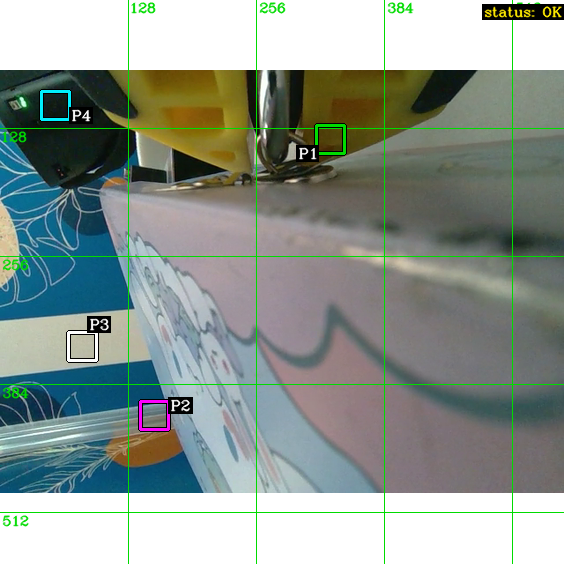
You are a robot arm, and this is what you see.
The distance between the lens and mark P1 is 7.4 centimetres.
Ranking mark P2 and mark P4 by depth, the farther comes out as mark P2.
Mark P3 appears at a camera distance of 68.3 centimetres.
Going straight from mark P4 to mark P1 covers 20.0 centimetres.
